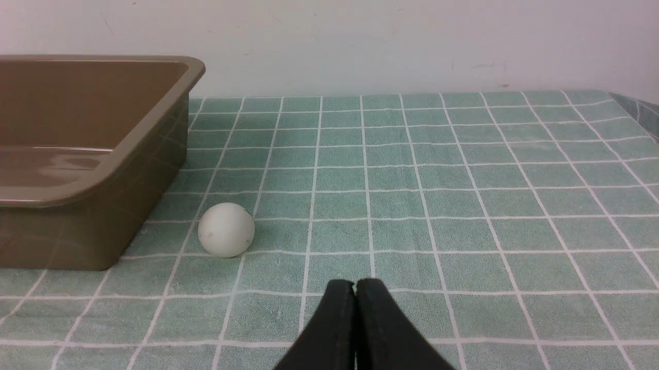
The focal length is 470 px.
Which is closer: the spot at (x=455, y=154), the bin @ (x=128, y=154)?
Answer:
the bin @ (x=128, y=154)
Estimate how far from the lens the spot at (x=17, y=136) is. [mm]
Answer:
486 mm
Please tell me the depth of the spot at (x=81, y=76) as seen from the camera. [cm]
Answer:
44.6 cm
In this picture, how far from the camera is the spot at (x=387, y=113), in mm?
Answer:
540 mm
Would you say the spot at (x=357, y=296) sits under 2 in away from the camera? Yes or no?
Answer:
no
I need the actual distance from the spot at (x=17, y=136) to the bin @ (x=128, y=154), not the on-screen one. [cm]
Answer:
26.8 cm
